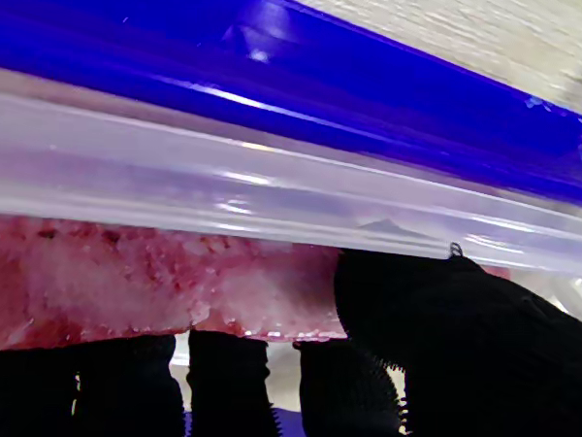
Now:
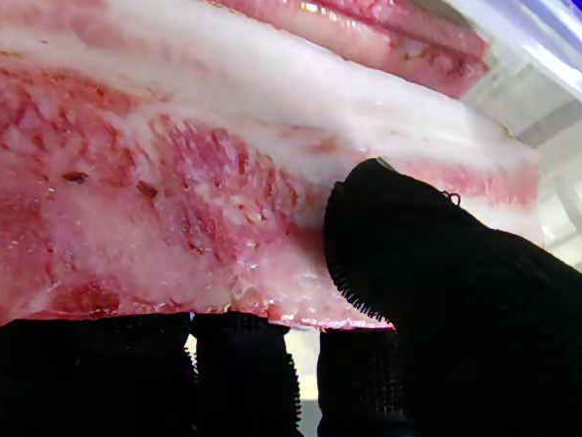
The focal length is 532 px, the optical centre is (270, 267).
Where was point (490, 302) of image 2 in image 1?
on the gripper
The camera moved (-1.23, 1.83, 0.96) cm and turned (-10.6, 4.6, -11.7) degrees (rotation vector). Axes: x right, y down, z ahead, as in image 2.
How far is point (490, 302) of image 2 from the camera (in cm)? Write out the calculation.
Match in image 1: it moves with the camera, so can't triangulate
Depth by eye ≈ 6.8 cm
